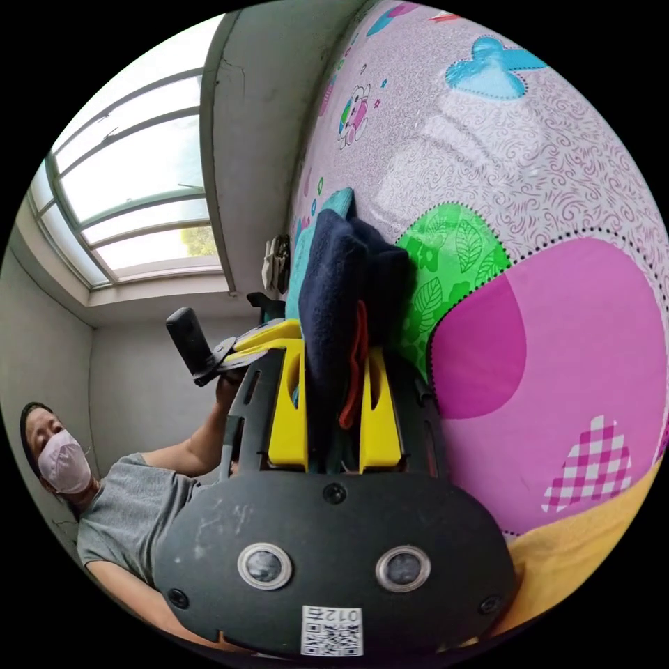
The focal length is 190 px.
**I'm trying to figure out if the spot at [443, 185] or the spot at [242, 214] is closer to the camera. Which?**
The spot at [443, 185]

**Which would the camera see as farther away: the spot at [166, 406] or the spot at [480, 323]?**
The spot at [166, 406]

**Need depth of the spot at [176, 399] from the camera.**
~175 centimetres

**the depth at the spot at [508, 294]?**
~7 centimetres

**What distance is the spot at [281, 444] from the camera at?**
~6 centimetres

